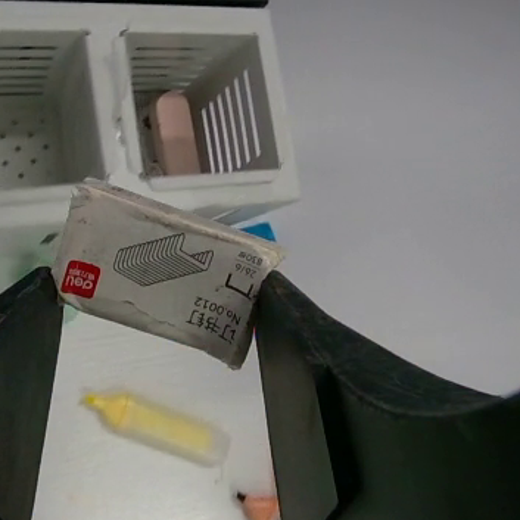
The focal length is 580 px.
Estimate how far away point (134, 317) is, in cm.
14.5
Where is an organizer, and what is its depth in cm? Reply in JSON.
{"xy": [24, 97], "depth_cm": 34.6}
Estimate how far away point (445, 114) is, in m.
0.516
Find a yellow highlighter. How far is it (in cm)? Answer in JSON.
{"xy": [152, 423], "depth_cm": 37.0}
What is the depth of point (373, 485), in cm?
6.0
